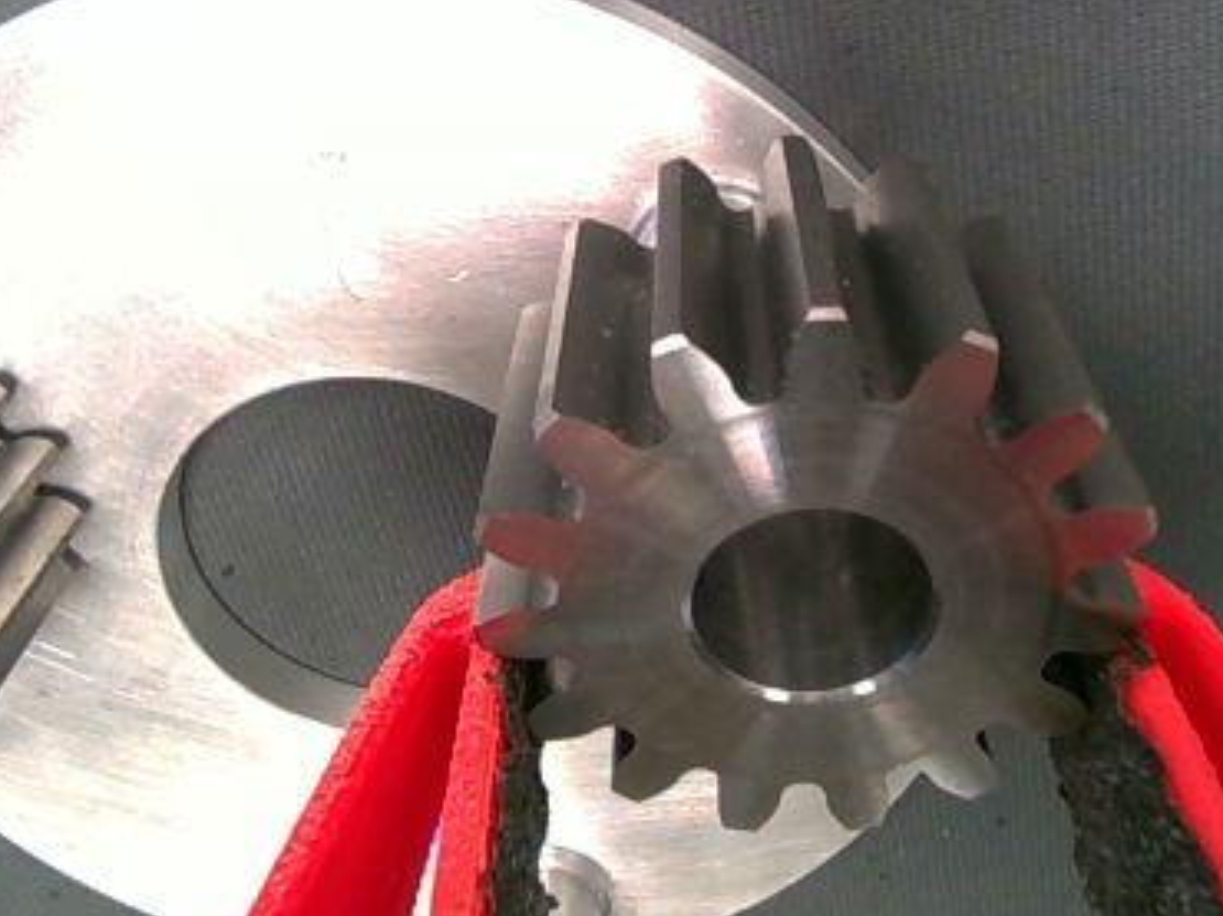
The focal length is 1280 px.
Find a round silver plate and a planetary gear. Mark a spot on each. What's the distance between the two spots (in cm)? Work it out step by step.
Round silver plate: at (229, 176), depth ≈ 12.0 cm
Planetary gear: at (811, 487), depth ≈ 7.4 cm
Gap across the image ≈ 5.4 cm
Depth gap = 12.0 - 7.4 = 4.6 cm
Straight-line distance = √(gap across the image² + depth gap²) = √(5.4² + 4.6²) = 7.1 cm
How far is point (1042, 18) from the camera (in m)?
0.121
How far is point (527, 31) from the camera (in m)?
0.114
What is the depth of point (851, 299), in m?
0.078
